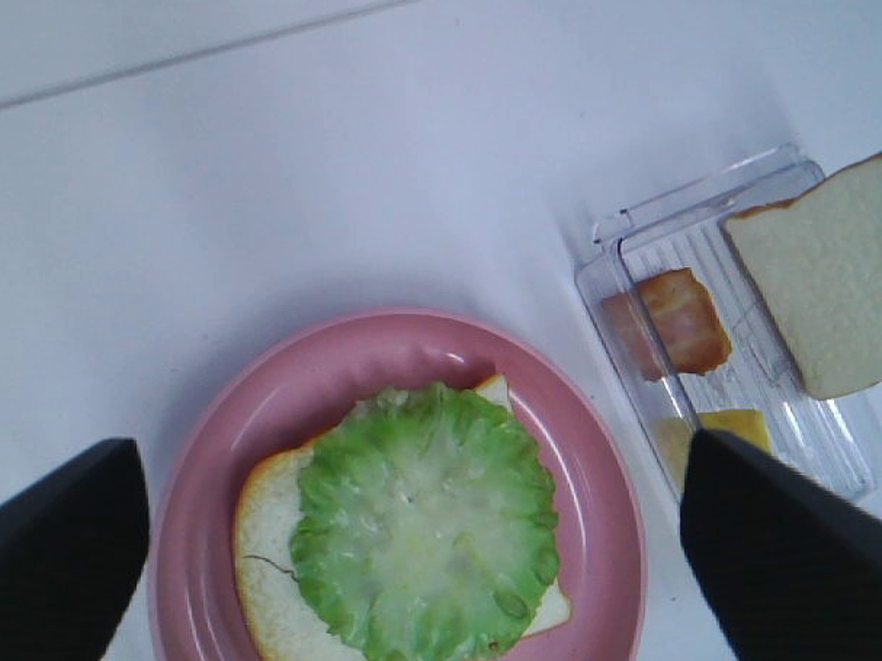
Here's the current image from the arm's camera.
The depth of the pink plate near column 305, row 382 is 12.4 in.
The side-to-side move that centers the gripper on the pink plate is 1.8 in left.
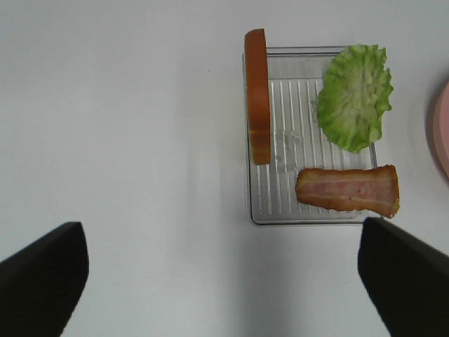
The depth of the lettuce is 15.4 in.
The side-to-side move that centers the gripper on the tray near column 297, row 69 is 3.7 in right.
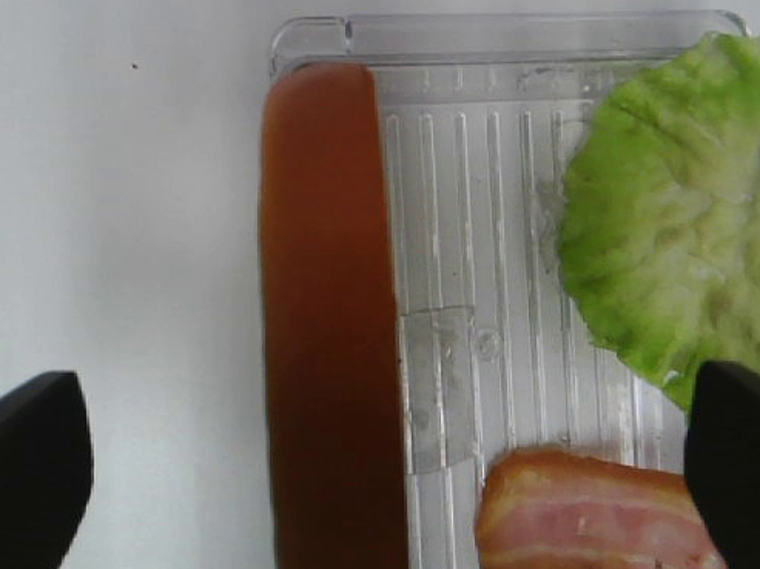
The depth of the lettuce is 8.6 in.
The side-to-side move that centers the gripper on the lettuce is 3.8 in right.
